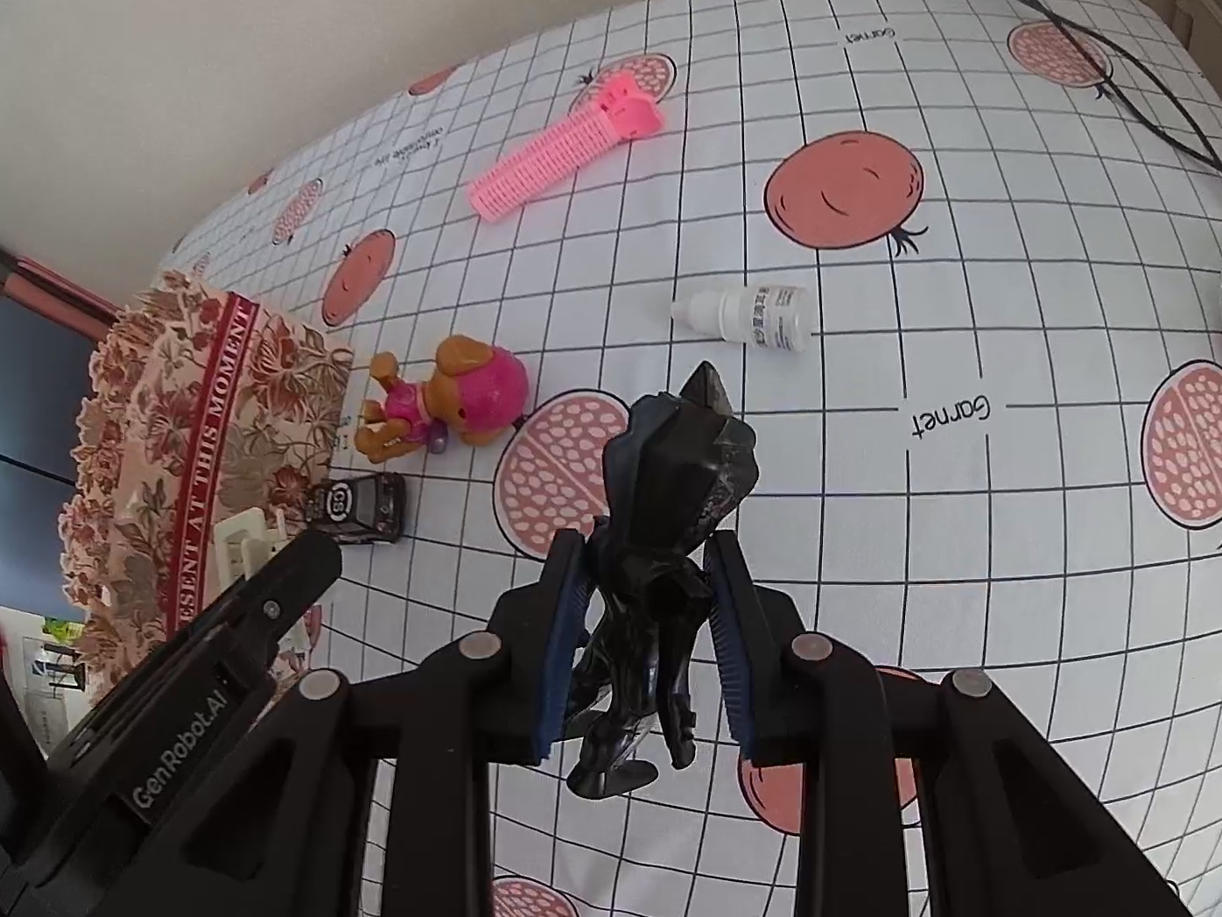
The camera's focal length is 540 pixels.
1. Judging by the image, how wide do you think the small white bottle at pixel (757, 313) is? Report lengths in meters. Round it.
I'd say 0.02 meters.
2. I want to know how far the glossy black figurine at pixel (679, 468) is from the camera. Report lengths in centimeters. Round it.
Close to 11 centimeters.
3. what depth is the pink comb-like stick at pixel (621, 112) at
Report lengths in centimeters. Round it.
It's roughly 23 centimeters from the lens.
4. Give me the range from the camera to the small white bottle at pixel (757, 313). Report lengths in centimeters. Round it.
About 18 centimeters from the camera.
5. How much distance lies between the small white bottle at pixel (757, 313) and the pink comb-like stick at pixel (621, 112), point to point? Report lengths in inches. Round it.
~5 inches
